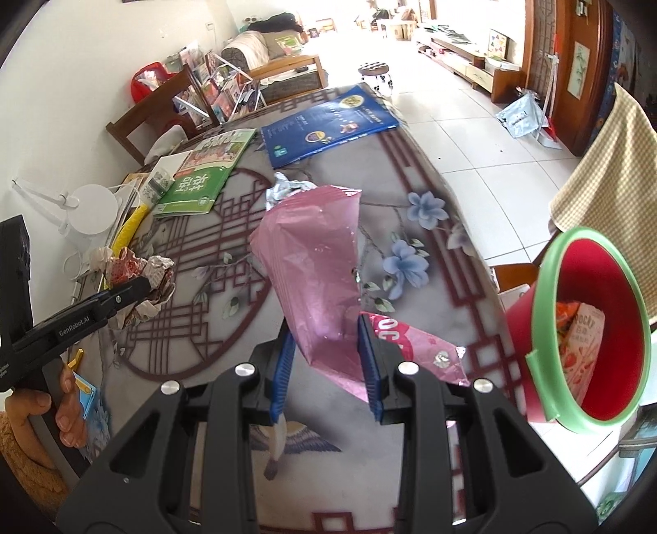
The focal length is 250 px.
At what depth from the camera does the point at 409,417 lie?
6.2 cm

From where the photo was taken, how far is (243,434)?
0.05 metres

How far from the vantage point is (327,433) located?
8.37 inches

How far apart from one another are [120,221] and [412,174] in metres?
0.69

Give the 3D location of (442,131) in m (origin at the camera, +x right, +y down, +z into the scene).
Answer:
(0.837, -0.911, 1.530)

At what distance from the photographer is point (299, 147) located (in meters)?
0.44

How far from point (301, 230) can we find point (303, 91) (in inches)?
83.34

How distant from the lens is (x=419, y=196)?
0.33m

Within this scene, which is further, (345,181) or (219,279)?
(345,181)

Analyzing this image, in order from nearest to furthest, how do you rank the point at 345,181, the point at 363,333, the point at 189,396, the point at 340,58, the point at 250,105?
the point at 189,396 → the point at 363,333 → the point at 345,181 → the point at 250,105 → the point at 340,58

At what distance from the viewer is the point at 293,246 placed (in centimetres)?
9.9

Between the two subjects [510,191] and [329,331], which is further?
[510,191]

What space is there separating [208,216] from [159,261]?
246 millimetres

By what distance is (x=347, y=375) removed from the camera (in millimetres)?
113

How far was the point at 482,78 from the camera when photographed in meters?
1.60

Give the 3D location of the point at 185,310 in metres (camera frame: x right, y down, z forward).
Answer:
(-0.209, 0.078, 0.328)

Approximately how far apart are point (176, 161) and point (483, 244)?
1278 millimetres

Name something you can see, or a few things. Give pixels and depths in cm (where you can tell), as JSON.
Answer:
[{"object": "snack packet", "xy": [579, 349]}, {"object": "pink plastic wrapper", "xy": [316, 279], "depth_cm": 10.4}]
